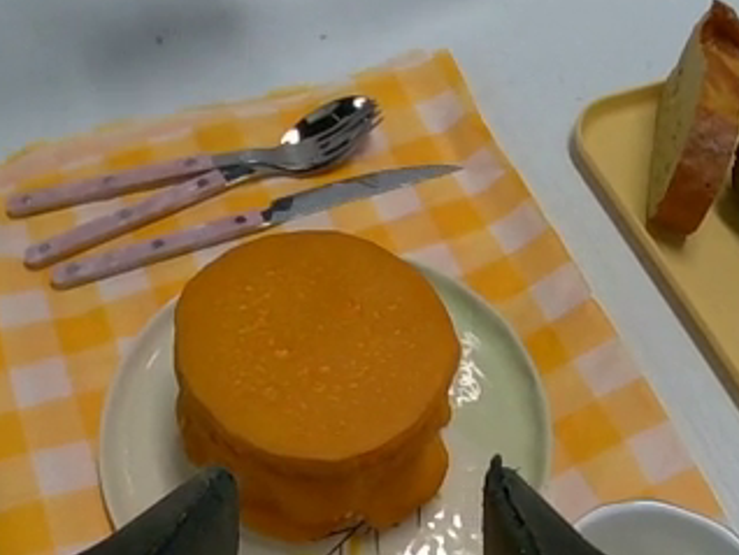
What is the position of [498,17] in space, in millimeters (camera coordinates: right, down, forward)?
(86, -171, 626)

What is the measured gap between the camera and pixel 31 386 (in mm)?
440

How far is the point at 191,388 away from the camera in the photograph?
33.3 centimetres

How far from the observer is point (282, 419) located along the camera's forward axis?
32.7cm

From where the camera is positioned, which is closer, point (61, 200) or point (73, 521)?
point (73, 521)

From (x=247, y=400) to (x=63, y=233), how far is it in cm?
21.7

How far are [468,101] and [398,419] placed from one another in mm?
281

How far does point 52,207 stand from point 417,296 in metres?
0.247

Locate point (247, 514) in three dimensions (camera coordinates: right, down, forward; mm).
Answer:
(-51, 99, 375)

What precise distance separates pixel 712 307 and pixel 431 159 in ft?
0.590

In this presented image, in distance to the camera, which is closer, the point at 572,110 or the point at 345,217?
the point at 345,217

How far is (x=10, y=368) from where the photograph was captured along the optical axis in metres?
0.446

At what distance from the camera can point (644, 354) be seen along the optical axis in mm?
461

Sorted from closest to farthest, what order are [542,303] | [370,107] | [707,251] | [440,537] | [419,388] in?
[419,388] < [440,537] < [542,303] < [707,251] < [370,107]

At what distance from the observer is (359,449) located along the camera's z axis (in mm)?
323

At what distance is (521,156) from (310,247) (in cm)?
20.9

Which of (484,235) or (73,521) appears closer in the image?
(73,521)

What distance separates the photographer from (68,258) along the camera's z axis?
495mm

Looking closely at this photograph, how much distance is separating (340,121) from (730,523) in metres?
0.303

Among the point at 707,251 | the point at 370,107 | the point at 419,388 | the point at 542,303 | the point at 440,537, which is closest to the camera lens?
the point at 419,388

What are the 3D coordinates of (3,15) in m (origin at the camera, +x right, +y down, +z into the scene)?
(-0.241, -0.171, 0.629)

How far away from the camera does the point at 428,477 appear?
38.9 cm

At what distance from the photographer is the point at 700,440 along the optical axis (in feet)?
1.411
